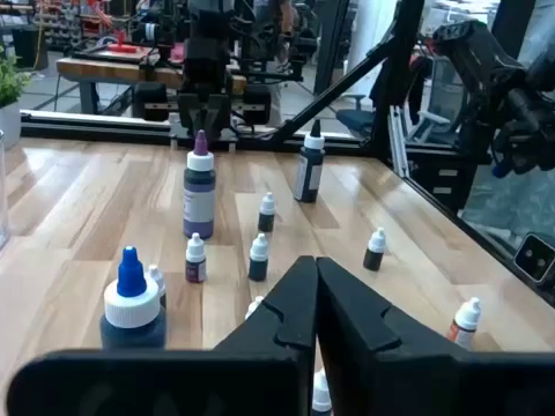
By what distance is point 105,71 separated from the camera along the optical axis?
1315mm

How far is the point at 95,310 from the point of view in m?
0.313

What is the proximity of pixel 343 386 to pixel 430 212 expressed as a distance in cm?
54.6

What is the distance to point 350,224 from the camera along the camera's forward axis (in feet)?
1.651

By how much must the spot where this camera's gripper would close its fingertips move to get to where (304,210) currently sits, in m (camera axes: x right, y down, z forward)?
(0.026, -0.016, 0.415)

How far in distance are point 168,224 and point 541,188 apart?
1974 mm

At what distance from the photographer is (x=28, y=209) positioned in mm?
445

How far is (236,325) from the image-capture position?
31.6cm

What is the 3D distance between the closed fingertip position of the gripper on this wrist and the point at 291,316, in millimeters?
41

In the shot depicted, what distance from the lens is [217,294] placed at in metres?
0.348

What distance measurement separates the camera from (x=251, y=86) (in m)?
0.539

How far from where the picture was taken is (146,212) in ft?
1.558

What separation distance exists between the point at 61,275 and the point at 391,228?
39.2cm

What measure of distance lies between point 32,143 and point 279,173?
42.0 cm

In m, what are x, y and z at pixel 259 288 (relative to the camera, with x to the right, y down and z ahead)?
(-0.017, 0.078, 0.364)

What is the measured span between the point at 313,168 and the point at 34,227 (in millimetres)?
348

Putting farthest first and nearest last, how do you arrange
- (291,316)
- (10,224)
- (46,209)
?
1. (46,209)
2. (10,224)
3. (291,316)

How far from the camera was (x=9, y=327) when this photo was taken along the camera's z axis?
0.288 meters

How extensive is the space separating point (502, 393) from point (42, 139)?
77.4cm

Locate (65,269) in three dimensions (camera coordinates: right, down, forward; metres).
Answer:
(-0.200, 0.059, 0.355)

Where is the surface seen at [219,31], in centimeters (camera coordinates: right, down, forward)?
(-8.3, -25.0, 53.4)

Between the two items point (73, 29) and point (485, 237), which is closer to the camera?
point (485, 237)

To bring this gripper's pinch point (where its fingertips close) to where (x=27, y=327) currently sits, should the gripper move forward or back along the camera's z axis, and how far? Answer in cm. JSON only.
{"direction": "forward", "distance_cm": 18.1}

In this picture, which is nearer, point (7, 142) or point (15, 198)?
point (15, 198)

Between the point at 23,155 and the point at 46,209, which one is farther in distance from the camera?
the point at 23,155

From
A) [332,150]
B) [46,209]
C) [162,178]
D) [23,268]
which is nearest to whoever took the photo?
[23,268]

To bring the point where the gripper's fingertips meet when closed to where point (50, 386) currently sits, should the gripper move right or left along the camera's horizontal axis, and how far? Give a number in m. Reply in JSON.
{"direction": "left", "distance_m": 0.034}
